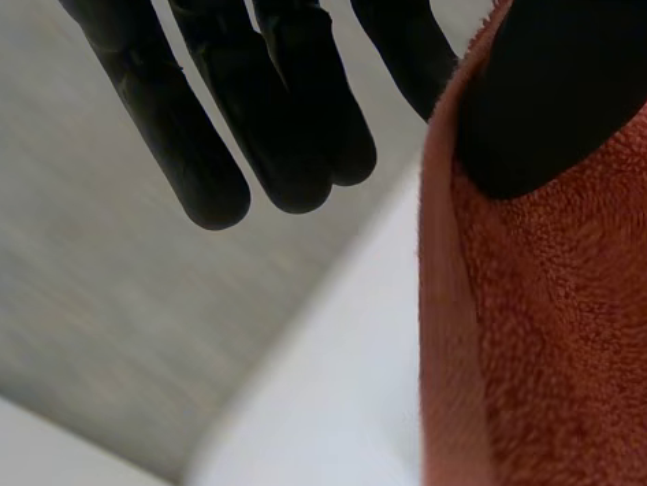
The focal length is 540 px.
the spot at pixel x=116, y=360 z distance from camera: 23.4 in
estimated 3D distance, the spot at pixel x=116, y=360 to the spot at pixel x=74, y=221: 6.1 in
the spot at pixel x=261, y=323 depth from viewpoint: 24.9 in
